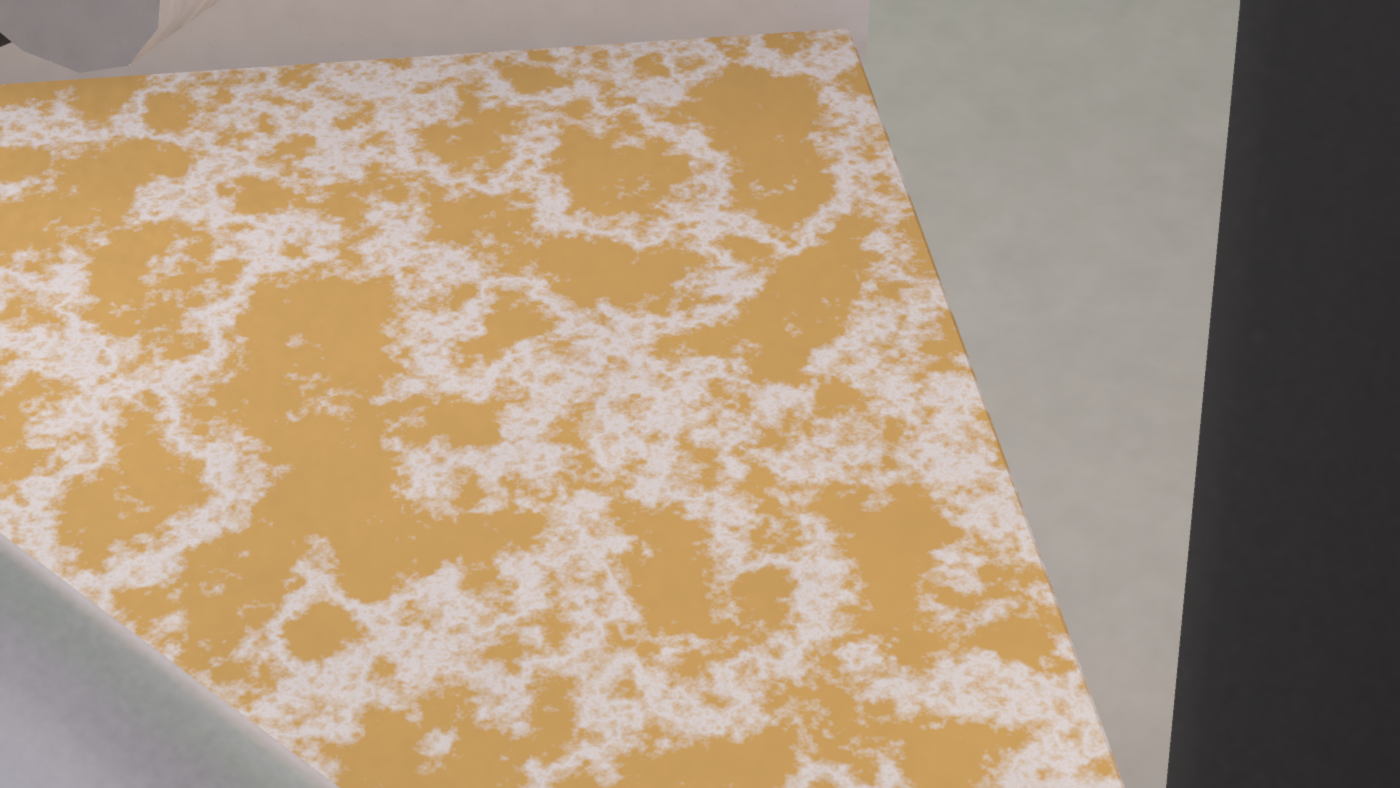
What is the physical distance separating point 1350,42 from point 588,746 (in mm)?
644

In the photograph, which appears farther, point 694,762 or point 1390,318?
point 694,762

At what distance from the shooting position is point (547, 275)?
112.9 centimetres

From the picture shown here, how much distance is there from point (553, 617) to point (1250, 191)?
2.145 feet

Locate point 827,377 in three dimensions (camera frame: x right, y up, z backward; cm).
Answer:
(5.9, 0.8, -107.6)

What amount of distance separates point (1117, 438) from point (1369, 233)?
1.70 meters

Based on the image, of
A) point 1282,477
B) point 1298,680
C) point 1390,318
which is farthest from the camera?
point 1298,680

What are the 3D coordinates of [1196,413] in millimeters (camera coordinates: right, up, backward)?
(430, -17, -2027)

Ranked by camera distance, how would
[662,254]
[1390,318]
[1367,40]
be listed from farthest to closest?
[662,254]
[1390,318]
[1367,40]

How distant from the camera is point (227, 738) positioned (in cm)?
25.7

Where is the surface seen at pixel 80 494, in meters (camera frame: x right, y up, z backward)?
(-0.267, -0.043, -1.009)

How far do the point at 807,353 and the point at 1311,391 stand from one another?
751 mm

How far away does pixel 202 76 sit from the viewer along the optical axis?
1.25 meters

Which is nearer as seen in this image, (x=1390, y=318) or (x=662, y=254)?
(x=1390, y=318)

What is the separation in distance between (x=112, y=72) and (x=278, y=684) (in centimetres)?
45.4

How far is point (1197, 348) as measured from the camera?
209.4cm

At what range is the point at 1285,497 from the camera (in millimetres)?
353

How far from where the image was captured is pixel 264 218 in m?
1.16

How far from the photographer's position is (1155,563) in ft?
6.20

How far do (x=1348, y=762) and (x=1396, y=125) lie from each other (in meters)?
0.12

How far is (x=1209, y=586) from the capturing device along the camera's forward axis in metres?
0.38

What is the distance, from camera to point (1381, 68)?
0.30 metres
